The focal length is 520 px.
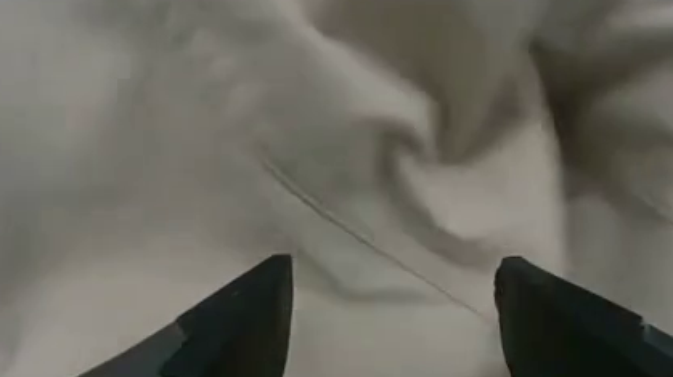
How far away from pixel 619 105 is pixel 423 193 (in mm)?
92

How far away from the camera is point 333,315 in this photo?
0.857 ft

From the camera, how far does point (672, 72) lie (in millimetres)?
208

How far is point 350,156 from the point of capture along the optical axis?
23.2 centimetres

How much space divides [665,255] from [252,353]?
21.6cm

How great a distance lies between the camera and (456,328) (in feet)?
0.829

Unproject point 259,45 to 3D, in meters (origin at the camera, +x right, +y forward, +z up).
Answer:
(-0.034, 0.232, 0.063)

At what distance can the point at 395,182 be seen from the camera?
0.775 feet

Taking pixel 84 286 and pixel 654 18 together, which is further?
pixel 84 286

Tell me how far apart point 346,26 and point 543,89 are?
9.0 cm

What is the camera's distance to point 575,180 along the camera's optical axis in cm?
23.3

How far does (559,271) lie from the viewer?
0.234 m

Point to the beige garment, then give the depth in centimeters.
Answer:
(397, 140), 23.0 centimeters

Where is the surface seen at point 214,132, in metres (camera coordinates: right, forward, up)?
(-0.057, 0.247, 0.026)

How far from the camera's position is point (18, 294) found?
283 mm

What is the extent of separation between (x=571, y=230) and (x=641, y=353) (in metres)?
0.187
